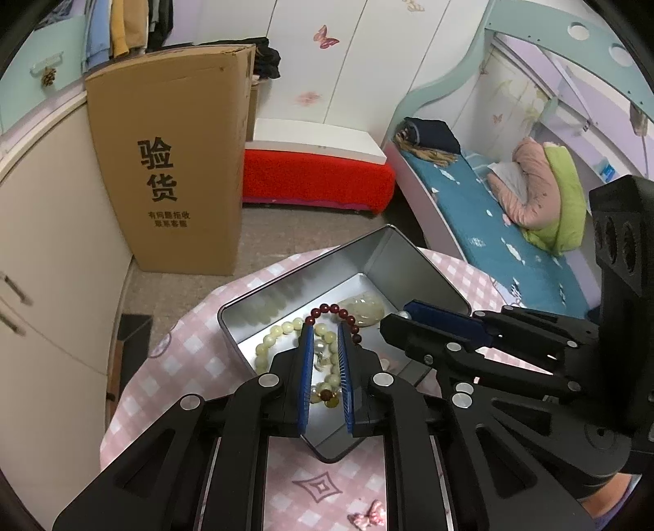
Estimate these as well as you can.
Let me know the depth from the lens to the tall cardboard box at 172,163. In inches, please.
around 22.2 in
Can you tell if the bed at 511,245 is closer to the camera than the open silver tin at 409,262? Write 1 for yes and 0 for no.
0
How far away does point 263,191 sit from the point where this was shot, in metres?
around 1.122 m
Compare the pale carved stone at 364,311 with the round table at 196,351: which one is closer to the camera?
the round table
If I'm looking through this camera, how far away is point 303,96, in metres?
around 1.075 m
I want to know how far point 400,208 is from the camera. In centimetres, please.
around 155.6 cm
